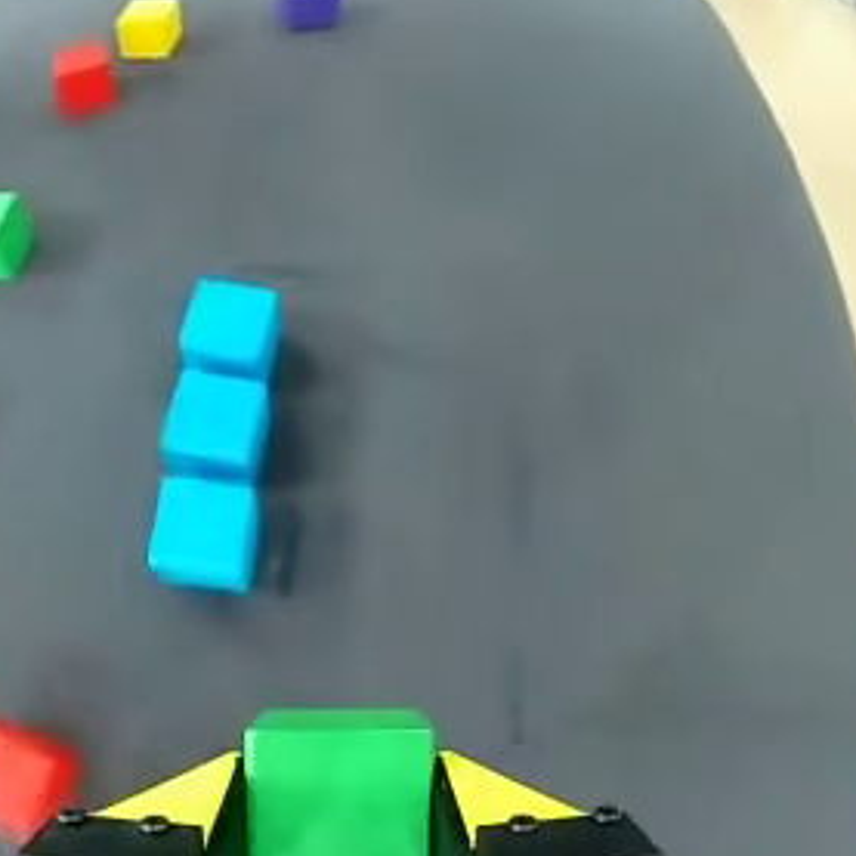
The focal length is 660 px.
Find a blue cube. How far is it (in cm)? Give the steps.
Position in the image: (208, 517)
Opposite edges: (151, 527), (259, 542)
Apparent span = √((259 − 151)² + (542 − 527)²) = 109 px
True span ≈ 3.5 cm
Depth = focal length × true span / apparent span = 660 × 3.5 / 109 = 21.2 cm
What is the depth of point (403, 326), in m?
0.261
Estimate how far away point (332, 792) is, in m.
0.097
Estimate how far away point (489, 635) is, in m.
0.228
